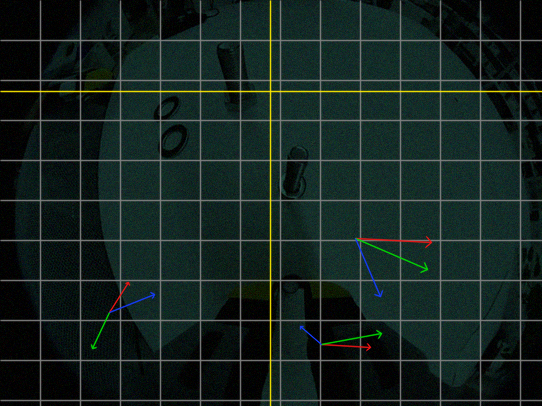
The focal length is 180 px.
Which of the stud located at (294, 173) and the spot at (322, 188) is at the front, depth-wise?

The stud located at (294, 173).

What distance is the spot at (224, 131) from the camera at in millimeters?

143 millimeters.

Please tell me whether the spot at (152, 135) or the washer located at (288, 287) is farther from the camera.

The spot at (152, 135).

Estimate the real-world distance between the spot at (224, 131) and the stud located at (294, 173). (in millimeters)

91 millimeters.

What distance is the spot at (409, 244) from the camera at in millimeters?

129 millimeters.

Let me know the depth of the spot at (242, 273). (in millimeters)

123 millimeters.

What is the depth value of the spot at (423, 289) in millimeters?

121 millimeters.

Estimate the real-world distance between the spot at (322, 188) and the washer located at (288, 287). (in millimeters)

80 millimeters.

